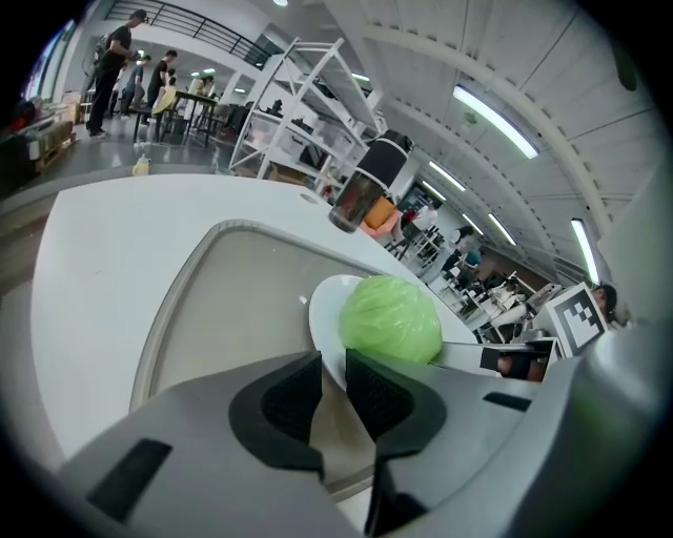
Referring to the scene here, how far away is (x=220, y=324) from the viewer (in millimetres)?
95

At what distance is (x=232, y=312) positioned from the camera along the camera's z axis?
0.11 m

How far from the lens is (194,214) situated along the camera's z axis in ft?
0.49

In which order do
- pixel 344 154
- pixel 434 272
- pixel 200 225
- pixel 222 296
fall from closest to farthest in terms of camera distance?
pixel 222 296
pixel 200 225
pixel 344 154
pixel 434 272

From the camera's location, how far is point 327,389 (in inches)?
4.12

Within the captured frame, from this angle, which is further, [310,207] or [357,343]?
[310,207]

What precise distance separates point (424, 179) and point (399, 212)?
3826mm

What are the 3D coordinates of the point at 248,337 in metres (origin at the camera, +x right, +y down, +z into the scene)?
(-0.061, 0.049, 0.101)

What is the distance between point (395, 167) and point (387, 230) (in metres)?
1.86

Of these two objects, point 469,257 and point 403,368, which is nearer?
point 403,368

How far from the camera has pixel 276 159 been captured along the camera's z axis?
134.8 cm

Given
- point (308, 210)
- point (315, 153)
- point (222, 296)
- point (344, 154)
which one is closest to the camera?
point (222, 296)

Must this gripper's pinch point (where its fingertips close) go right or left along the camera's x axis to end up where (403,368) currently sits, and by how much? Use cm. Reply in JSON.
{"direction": "right", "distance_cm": 3.0}

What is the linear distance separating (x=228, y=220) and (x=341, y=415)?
224 millimetres

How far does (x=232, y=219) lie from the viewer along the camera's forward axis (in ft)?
0.56

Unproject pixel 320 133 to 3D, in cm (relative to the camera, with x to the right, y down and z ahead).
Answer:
(-19.0, -184.3, 175.7)

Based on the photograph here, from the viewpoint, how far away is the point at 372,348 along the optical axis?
0.11 metres

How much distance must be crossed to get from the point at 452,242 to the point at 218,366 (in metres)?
4.03

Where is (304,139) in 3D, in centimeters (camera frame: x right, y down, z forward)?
(-31.6, -138.9, 138.9)

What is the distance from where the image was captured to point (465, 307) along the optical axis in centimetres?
271.5

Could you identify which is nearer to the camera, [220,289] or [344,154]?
[220,289]

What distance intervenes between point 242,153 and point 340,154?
1.34 m

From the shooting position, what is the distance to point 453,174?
11.452 ft

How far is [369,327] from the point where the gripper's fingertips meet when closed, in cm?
2.2

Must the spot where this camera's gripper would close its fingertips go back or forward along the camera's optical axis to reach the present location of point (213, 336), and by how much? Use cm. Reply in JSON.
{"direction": "back", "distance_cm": 2.3}

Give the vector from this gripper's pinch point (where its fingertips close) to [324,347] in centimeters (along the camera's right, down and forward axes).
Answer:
(-1.6, 0.7, 0.6)

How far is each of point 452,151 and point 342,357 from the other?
15.520ft
